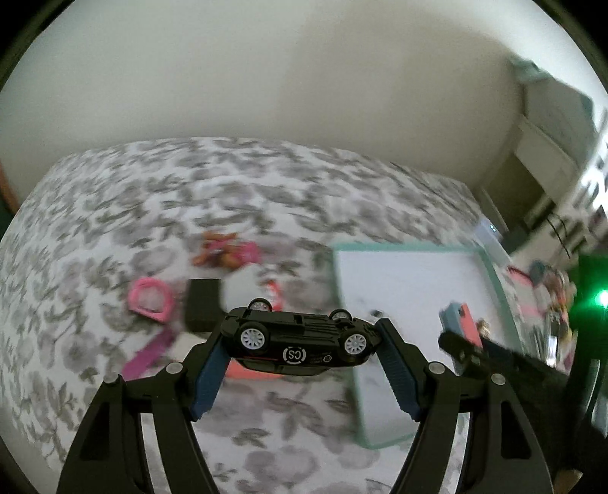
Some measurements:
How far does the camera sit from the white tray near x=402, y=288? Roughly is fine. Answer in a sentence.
The white tray near x=402, y=288 sits 28 cm from the camera.
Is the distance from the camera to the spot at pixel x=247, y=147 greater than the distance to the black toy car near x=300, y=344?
yes
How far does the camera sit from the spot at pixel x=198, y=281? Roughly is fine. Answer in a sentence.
Relative to the camera, the spot at pixel x=198, y=281 sits at a depth of 23 cm.
